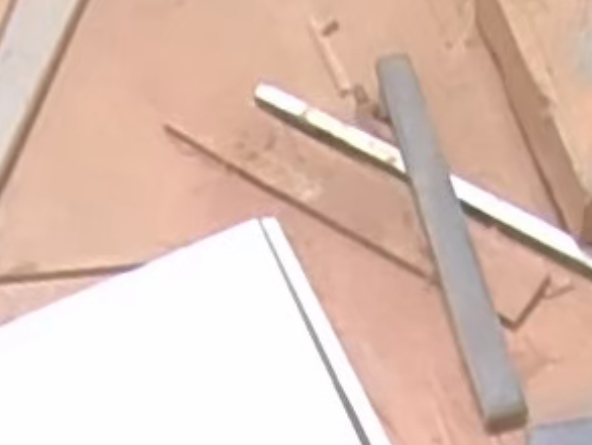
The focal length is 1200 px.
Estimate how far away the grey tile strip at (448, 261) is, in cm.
65.8
